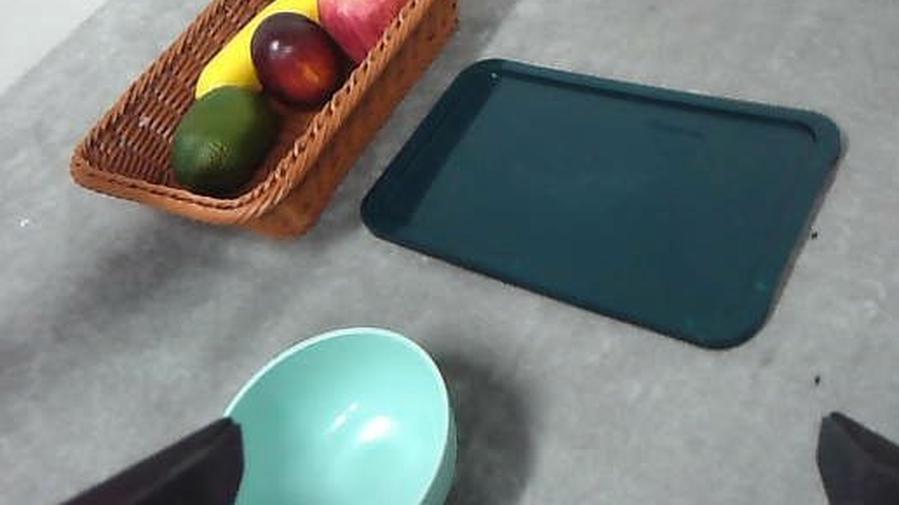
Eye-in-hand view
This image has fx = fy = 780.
[request] Moving left or right — which one takes the gripper away from the bowl at 344,418?
[reply] right
[request] The bowl at 344,418 is the destination. Which way should the dark green tray at 645,206 be pushed: left or right?
[reply] left
[request] On screen, relative to the bowl at 344,418, is the dark green tray at 645,206 up or down?
[reply] up
